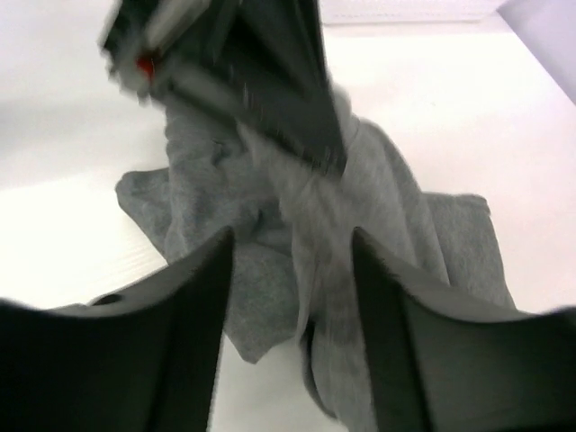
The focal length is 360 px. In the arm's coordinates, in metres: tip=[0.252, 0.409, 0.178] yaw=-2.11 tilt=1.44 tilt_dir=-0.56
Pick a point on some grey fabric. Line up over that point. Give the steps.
Grey fabric: pixel (212, 188)
Spot straight below the gripper: (263, 323)
Error right in the picture: about -0.045 m
Error up in the picture: about 0.089 m
Picture right, in the arm's axes = (cos(yaw), sin(yaw)) = (cos(-2.11), sin(-2.11)) = (-0.513, -0.858)
Picture up, in the arm's axes = (-sin(yaw), cos(yaw)) = (0.858, -0.513)
Move = error right * picture right + error up * picture up = -0.045 * (-0.513, -0.858) + 0.089 * (0.858, -0.513) = (0.099, -0.007) m
New position = tip + move = (0.252, 0.409) + (0.099, -0.007) = (0.351, 0.402) m
Length of the move = sqrt(0.099^2 + (-0.007)^2) = 0.099 m
Lined up to begin with (within 0.02 m)? 0.099 >= 0.02, so no
